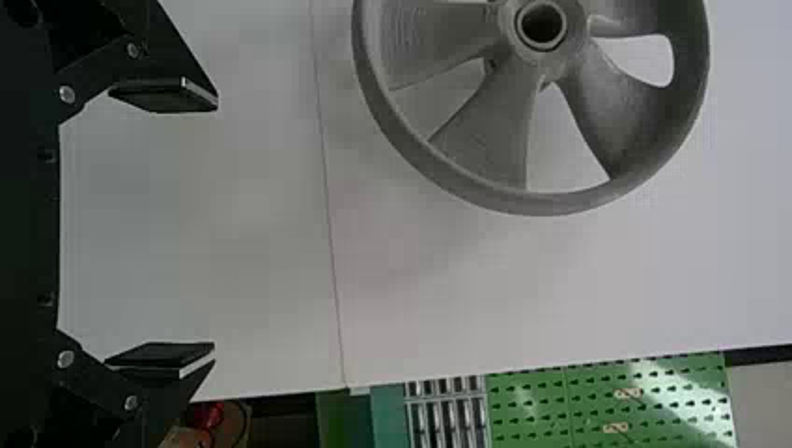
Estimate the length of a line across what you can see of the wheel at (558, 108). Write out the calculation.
Real size ≈ 26.1 cm
Edges: (370, 108), (699, 108)
Apparent size = 699 - 370 = 329 px
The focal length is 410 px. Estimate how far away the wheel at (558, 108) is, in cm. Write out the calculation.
Distance from the camera = focal length · real size / apparent size = 410 · 26.1 / 329 = 32.5 cm
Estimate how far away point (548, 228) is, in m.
0.408
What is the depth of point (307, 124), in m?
0.420
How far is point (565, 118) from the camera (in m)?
0.413
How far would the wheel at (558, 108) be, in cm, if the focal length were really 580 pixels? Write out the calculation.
Distance from the camera = focal length · real size / apparent size = 580 · 26.1 / 329 = 46.0 cm
